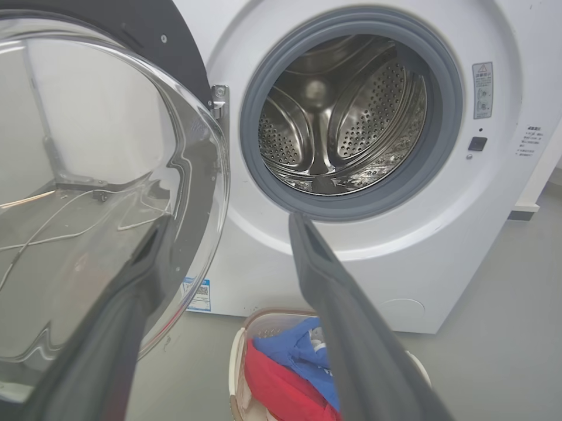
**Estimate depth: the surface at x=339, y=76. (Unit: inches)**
30.8 in

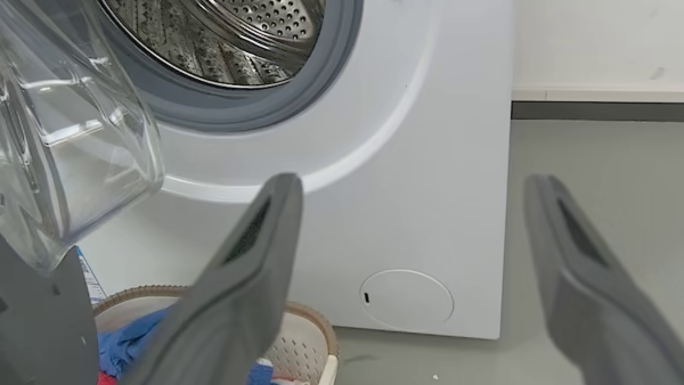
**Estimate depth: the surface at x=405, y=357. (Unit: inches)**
28.8 in

